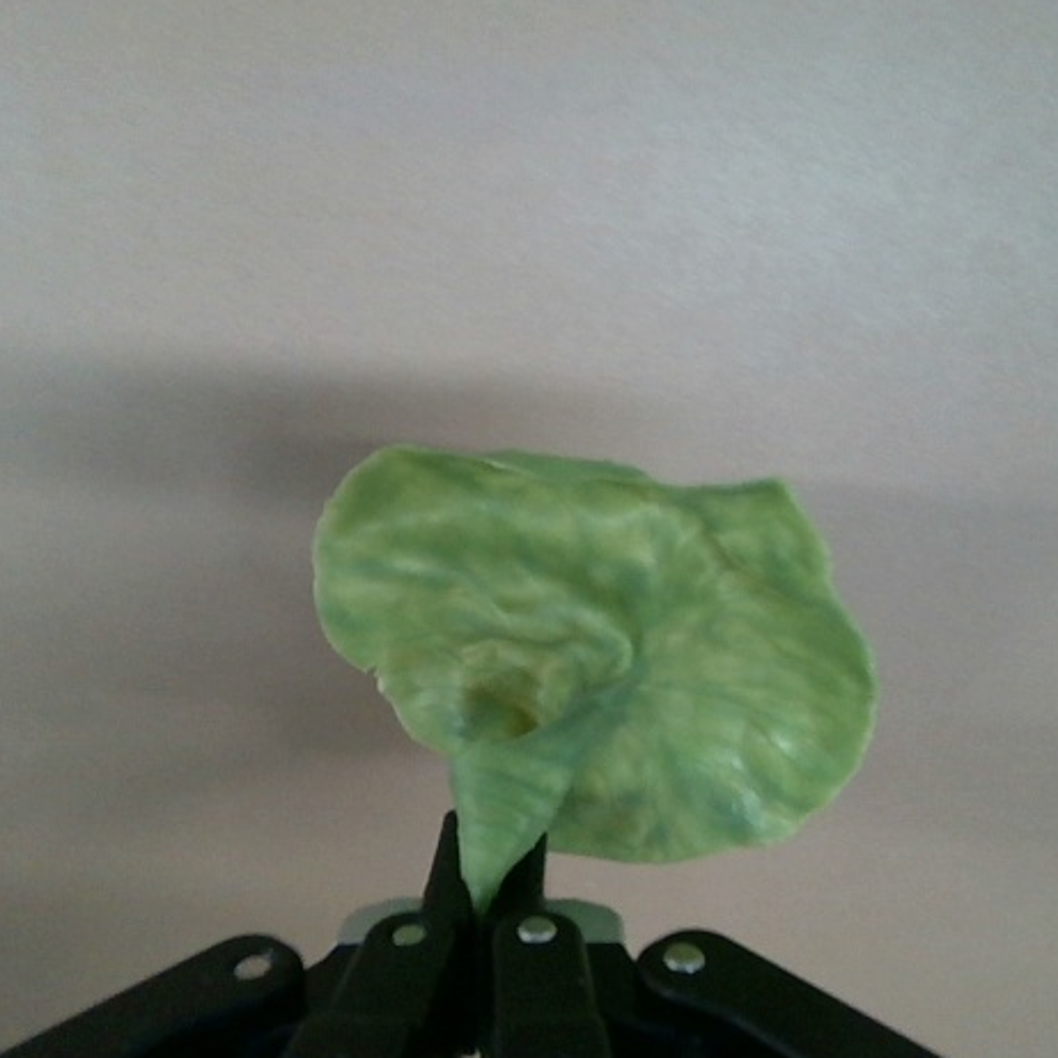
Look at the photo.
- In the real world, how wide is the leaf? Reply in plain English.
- Just about 82mm.
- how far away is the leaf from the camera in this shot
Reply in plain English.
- It's roughly 149mm from the lens.
